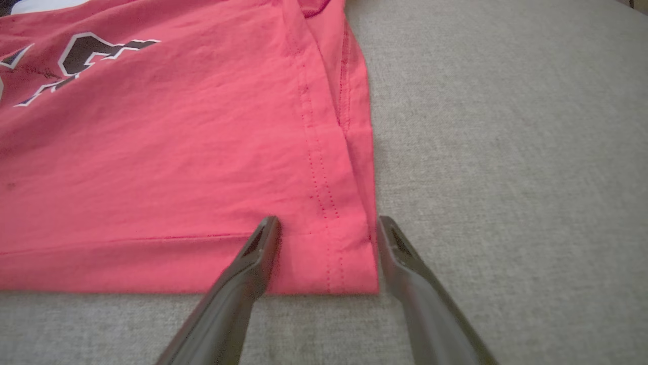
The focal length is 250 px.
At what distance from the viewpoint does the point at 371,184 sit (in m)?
0.113

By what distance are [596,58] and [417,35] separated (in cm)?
12.5

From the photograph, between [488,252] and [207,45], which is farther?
[207,45]

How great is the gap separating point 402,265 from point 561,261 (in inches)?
2.76

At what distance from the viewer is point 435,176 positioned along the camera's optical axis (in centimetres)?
11.5

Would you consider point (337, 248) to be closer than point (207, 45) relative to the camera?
Yes

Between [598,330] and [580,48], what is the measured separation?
198 millimetres

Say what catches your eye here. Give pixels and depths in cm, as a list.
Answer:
- jersey (151,177): 11.8 cm

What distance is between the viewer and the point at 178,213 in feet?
0.359

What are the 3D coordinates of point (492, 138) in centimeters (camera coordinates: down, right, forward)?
(-3.3, 8.5, 12.5)

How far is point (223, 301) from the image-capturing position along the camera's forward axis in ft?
0.227

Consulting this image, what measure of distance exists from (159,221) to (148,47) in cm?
11.7

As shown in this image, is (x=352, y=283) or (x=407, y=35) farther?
(x=407, y=35)

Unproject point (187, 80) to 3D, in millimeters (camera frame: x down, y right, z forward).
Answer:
(-74, -82, 148)

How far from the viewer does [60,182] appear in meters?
0.118

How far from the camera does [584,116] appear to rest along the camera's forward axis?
132 mm

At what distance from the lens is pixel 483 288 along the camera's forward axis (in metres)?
0.092

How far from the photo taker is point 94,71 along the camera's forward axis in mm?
138
